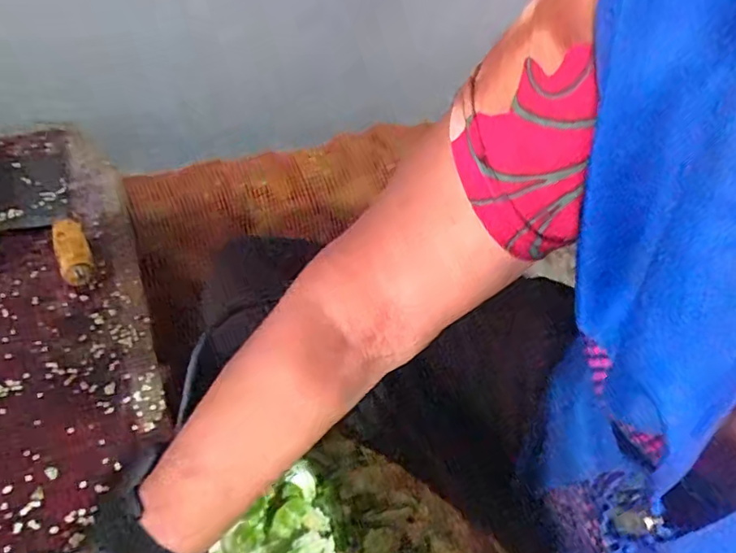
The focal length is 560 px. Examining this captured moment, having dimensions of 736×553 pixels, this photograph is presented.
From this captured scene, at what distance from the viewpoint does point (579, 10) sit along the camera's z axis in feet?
0.708

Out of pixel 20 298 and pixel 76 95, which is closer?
pixel 20 298

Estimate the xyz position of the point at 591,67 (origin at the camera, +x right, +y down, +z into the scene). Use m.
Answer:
(0.086, -0.081, 0.216)

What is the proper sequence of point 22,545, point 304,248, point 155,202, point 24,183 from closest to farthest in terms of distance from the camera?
point 22,545 < point 24,183 < point 155,202 < point 304,248

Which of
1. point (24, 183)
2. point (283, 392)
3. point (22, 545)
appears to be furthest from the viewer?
point (24, 183)

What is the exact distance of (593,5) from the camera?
0.212m

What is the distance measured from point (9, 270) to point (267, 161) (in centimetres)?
32.2

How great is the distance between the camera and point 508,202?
248mm

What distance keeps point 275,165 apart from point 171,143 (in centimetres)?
26.4

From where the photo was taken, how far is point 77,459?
0.434m

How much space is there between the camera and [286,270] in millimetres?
805

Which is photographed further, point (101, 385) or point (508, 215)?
point (101, 385)

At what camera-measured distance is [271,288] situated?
79.4 cm

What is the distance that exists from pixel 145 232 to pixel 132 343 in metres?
0.214

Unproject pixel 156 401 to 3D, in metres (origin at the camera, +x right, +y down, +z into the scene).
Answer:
(-0.179, 0.106, 0.475)

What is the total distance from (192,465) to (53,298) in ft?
1.086

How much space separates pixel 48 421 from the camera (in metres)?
0.455

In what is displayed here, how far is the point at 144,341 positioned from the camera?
51.6cm

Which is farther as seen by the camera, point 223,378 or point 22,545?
point 22,545

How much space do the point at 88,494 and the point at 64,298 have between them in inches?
8.18

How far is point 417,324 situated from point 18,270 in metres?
0.459

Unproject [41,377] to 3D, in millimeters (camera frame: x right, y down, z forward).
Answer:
(-281, 87, 482)

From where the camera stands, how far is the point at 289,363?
11.38 inches
